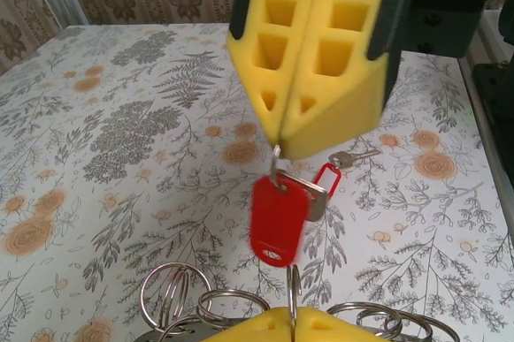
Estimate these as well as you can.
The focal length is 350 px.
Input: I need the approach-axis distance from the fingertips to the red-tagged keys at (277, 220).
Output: The red-tagged keys at (277, 220) is 36 mm ahead.
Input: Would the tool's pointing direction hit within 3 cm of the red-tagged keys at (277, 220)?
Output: Yep
